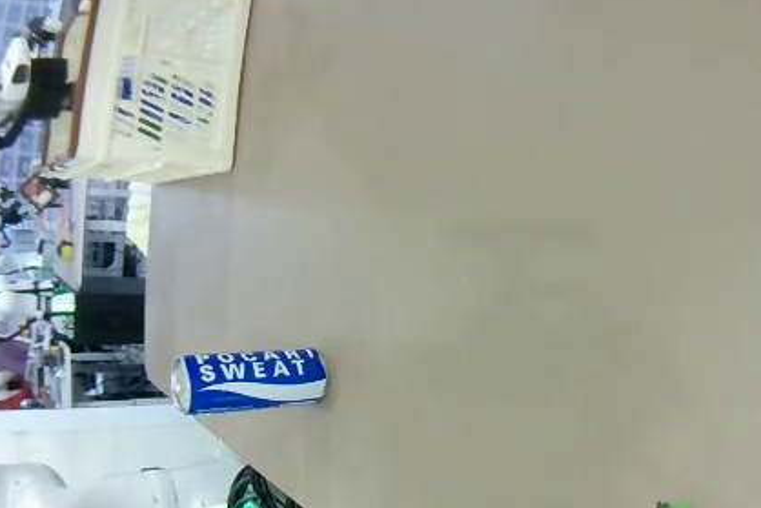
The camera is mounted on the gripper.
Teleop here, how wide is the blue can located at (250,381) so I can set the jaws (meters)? 0.045
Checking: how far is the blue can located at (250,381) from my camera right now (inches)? 19.9
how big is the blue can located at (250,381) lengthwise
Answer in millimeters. 126
